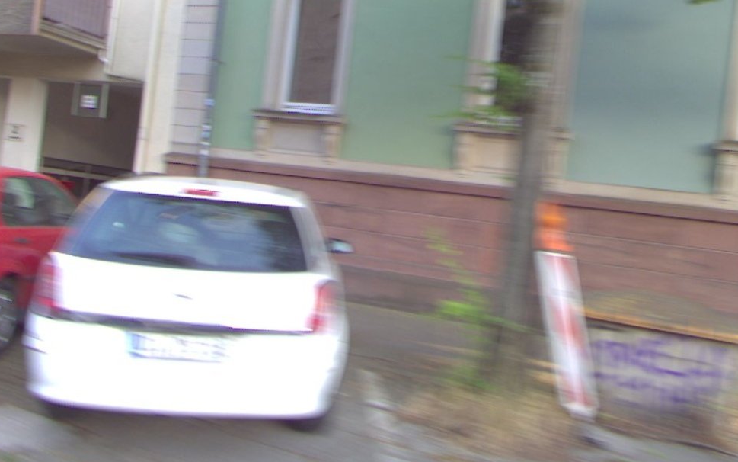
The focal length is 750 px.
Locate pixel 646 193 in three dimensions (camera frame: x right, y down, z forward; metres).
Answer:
(3.44, -0.44, 9.12)

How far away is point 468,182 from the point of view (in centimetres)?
1016

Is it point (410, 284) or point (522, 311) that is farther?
point (410, 284)

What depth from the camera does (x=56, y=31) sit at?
12.3 m

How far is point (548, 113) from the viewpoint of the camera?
17.4 ft

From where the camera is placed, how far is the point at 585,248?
30.8 ft

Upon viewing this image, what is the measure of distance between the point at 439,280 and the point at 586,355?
4.63m

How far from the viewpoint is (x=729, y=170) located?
28.2 ft

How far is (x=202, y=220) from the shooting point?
13.3 feet

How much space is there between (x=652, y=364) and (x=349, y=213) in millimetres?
6056

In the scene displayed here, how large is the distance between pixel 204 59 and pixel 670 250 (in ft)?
25.2

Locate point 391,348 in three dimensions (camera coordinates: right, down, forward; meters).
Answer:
(0.24, 1.16, 7.70)

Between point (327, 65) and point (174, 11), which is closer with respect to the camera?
point (174, 11)

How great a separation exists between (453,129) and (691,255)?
3.48m

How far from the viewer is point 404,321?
376 inches

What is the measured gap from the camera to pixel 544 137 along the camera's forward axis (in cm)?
528

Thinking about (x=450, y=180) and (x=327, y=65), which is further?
(x=327, y=65)

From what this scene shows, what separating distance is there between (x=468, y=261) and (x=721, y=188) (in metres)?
3.27

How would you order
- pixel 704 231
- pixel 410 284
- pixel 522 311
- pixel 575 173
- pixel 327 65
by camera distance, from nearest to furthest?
1. pixel 522 311
2. pixel 704 231
3. pixel 575 173
4. pixel 410 284
5. pixel 327 65

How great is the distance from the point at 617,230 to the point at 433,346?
2887 mm

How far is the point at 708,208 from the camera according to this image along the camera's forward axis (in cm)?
878

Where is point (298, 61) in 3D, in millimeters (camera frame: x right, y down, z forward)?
(-1135, -2659, 12315)

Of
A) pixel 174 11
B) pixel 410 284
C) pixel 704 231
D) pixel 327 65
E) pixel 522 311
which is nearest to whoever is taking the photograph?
pixel 522 311
